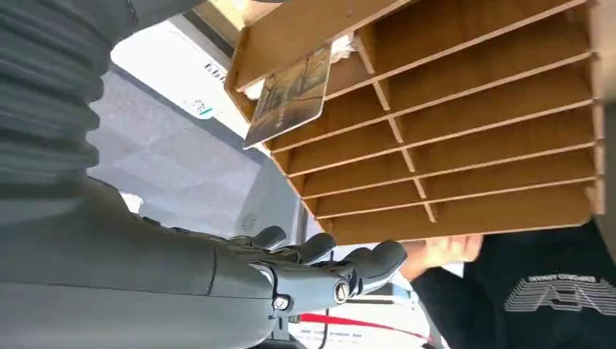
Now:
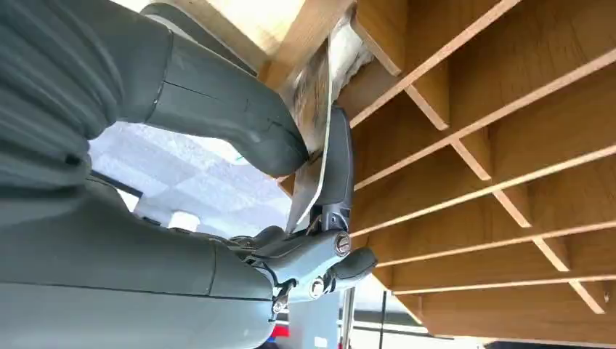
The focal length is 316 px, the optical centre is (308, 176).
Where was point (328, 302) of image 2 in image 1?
hidden
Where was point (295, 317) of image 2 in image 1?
hidden
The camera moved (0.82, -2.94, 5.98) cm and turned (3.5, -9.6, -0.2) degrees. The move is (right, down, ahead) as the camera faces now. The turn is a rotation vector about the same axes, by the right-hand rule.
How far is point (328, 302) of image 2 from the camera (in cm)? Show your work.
Match in image 1: hidden, so can't triangulate
Depth by eye ~ 129.8 cm
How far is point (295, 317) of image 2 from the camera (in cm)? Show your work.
Match in image 1: hidden, so can't triangulate
Depth by eye ~ 126.1 cm
